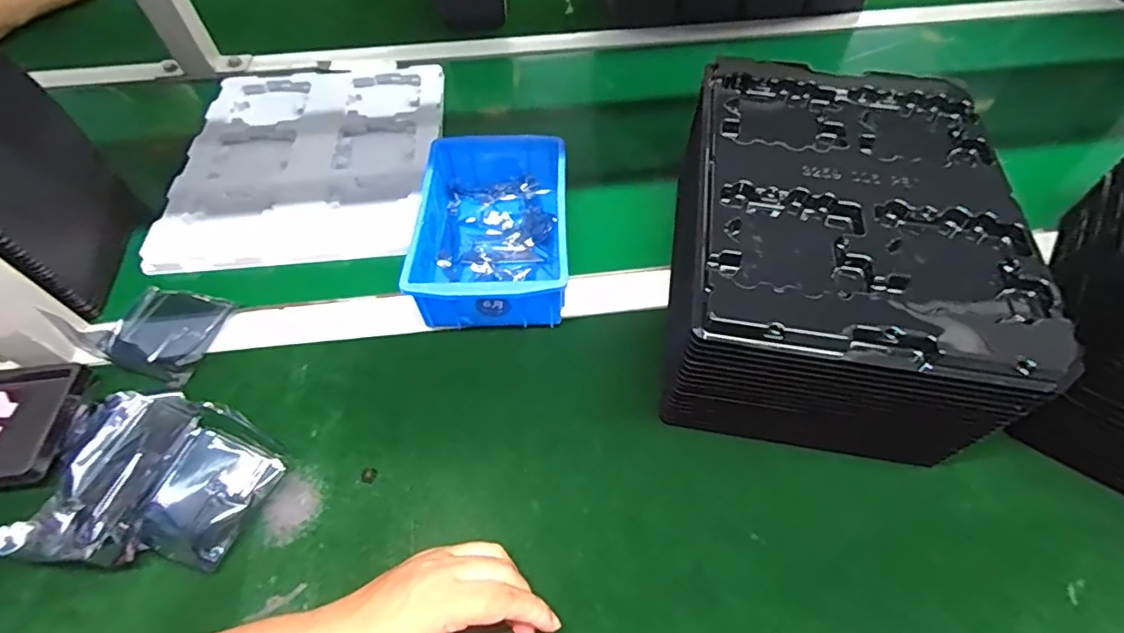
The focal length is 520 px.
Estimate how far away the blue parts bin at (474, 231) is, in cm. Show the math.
Endpoints: (480, 136), (480, 328)
Actual size ≈ 17.7 cm
Size in the image = 328 - 136 = 192 px
Distance from the camera = focal length · actual size / size in the image = 520 · 17.7 / 192 = 47.9 cm
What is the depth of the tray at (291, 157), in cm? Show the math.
Endpoints: (142, 271), (441, 68)
Actual size ≈ 40.6 cm
Size in the image = √((441 - 142)² + (271 - 68)²) = 361 px
Distance from the camera = focal length · actual size / size in the image = 520 · 40.6 / 361 = 58.5 cm
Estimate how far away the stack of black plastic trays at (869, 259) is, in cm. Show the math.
Endpoints: (665, 349), (1082, 352)
Actual size ≈ 33.0 cm
Size in the image = √((1082 - 665)² + (352 - 349)²) = 417 px
Distance from the camera = focal length · actual size / size in the image = 520 · 33.0 / 417 = 41.2 cm
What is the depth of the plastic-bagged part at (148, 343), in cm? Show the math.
Endpoints: (79, 337), (236, 306)
Actual size ≈ 13.8 cm
Size in the image = √((236 - 79)² + (337 - 306)²) = 160 px
Distance from the camera = focal length · actual size / size in the image = 520 · 13.8 / 160 = 44.9 cm
